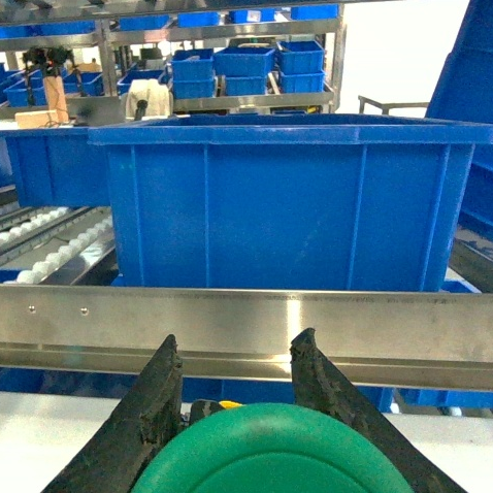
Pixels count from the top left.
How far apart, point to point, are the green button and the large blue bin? 0.324 m
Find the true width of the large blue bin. 0.150 m
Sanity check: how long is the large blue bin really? 0.317 m
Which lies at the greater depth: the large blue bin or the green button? The large blue bin
